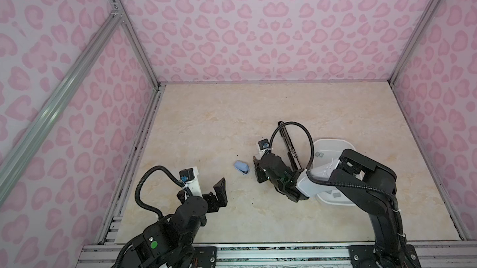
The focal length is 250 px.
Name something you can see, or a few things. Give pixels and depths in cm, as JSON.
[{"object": "blue mini stapler", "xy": [243, 168], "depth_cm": 91.5}, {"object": "aluminium base rail", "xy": [455, 258], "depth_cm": 76.3}]
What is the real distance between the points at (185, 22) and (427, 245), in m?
1.167
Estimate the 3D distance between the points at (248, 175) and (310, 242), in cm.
30.2
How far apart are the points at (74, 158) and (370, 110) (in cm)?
113.9
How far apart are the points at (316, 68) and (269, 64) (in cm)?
23.7
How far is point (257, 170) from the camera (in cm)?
84.9
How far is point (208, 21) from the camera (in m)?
1.017
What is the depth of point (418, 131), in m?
1.088
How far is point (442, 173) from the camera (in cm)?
95.6
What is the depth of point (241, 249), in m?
0.776
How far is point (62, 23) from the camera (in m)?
0.710
